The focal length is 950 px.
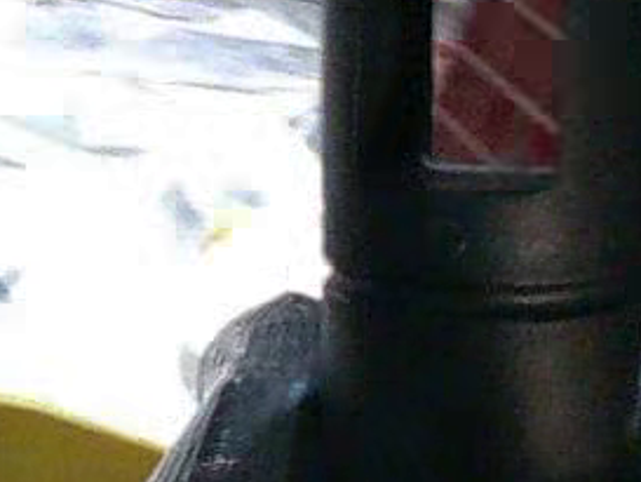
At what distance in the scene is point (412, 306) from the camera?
0.061 m

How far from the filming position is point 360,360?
0.064 meters

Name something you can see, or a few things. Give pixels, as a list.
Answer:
- dustpan handle [484,67]

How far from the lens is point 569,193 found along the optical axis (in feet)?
0.193

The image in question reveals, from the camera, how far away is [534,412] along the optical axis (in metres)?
0.060

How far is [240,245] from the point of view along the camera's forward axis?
4.103 ft

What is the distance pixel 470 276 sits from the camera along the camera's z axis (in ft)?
0.195
